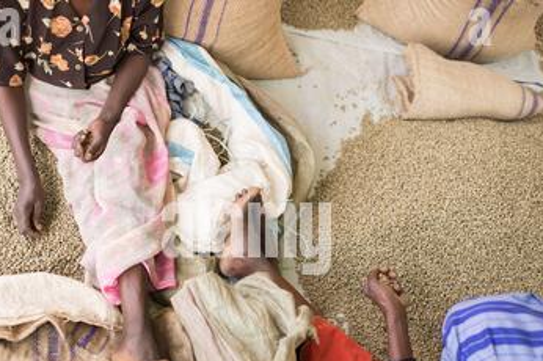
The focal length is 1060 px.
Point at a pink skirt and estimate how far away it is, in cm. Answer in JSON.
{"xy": [112, 178], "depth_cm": 281.0}
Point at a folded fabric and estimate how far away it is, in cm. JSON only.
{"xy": [244, 153], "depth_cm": 299.1}
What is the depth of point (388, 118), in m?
3.25
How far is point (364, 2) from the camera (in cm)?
342.7
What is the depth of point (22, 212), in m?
2.79
